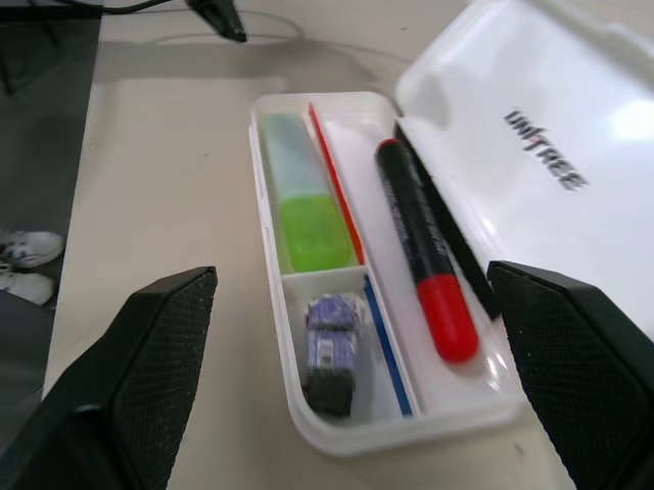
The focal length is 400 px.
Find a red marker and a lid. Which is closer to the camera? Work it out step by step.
Red marker: at (451, 324), depth ≈ 15.6 cm
Lid: at (527, 104), depth ≈ 20.6 cm
Depths: 15.6 < 20.6
Closer to the camera: red marker
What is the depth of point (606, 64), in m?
0.182
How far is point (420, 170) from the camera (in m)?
0.223
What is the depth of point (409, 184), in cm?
20.4
